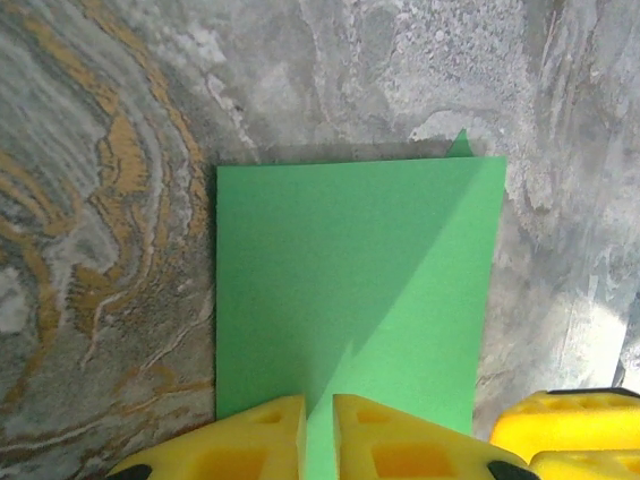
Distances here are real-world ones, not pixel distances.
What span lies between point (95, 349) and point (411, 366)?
0.084 meters

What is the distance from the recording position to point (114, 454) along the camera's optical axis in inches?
2.55

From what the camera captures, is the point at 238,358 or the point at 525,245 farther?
the point at 525,245

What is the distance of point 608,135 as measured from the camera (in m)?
0.243

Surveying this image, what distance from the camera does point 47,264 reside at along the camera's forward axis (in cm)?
5.3

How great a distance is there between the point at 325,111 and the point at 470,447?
0.061 m

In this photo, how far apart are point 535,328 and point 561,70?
0.395 feet

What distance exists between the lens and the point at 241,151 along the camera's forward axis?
0.071 metres

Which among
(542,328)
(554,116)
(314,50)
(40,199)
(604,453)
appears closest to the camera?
(40,199)

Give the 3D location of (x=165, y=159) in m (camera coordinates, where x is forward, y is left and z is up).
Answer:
(0.062, 0.021, 0.011)

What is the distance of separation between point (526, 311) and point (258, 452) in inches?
6.67

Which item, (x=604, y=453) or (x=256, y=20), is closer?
(x=256, y=20)

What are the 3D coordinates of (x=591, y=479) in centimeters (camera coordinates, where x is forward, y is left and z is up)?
(12.3, -7.6, -6.7)

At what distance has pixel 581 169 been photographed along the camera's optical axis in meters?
0.219

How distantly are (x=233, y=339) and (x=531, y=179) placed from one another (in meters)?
0.139

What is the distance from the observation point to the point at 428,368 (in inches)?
5.01

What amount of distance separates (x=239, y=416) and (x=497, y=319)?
13.0cm

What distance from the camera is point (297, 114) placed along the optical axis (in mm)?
78

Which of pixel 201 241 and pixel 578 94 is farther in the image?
pixel 578 94

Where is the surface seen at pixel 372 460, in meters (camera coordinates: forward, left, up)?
(0.064, -0.008, -0.032)

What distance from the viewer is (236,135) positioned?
0.069m

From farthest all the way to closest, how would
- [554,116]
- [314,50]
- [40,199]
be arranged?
[554,116], [314,50], [40,199]

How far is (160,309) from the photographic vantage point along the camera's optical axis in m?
0.066
